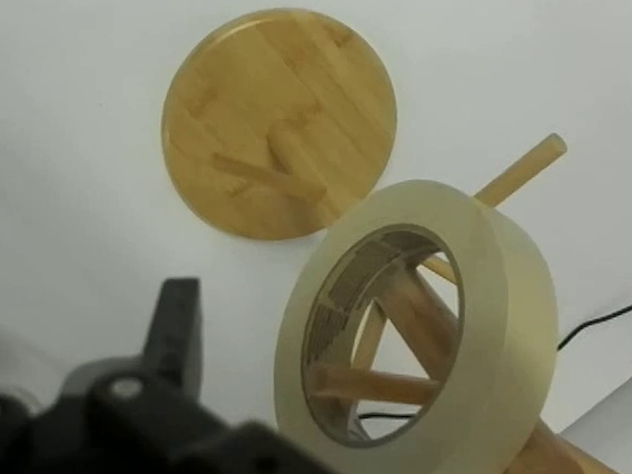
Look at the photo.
From the camera's viewpoint, is pixel (10, 119) closer in than pixel (581, 264)? Format: JSON Answer: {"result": true}
How far do you reckon pixel (581, 264) is from pixel (185, 171) in m? A rough figure will do. Format: JSON Answer: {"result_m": 0.34}
Am I right that pixel (484, 310) is closer to the camera than pixel (58, 87), or not? Format: JSON Answer: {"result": true}
How far apart are pixel (484, 310) and pixel (6, 344) in real space, point to point in m? A rough figure will do. Format: JSON Answer: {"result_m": 0.42}
